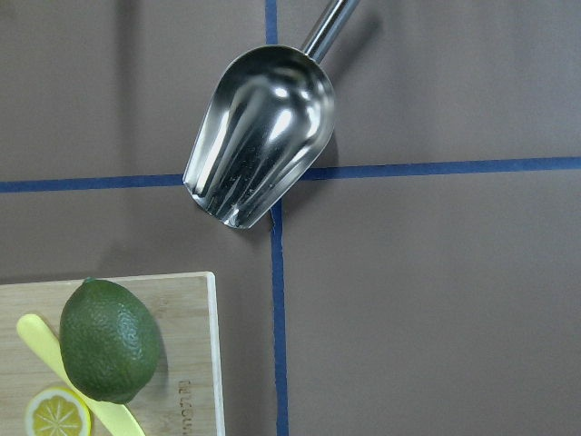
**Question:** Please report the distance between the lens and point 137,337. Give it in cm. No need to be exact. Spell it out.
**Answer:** Thirty centimetres.

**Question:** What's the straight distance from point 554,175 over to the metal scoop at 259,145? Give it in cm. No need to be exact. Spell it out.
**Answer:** Twenty-four centimetres.

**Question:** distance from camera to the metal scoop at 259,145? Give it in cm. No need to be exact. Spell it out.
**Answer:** Thirty-four centimetres.

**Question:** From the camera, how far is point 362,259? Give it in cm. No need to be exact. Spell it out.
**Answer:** Thirty-five centimetres.

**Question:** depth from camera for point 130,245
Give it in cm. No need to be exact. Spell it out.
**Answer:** Thirty-seven centimetres.

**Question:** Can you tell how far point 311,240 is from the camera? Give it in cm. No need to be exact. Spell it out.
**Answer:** Thirty-six centimetres.

